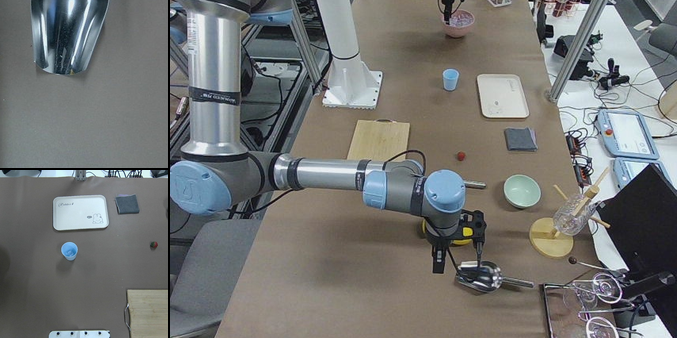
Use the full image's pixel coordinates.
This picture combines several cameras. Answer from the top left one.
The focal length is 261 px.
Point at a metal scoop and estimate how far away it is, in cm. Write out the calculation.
Location: (70, 24)
Edges: (31, 2), (108, 2)
Size in the image = 108 - 31 = 77 px
Physical size ≈ 9.8 cm
Distance = focal length · physical size / size in the image = 261 · 9.8 / 77 = 33.2 cm
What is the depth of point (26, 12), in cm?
36.4
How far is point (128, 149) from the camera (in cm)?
37.3
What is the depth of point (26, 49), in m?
0.365
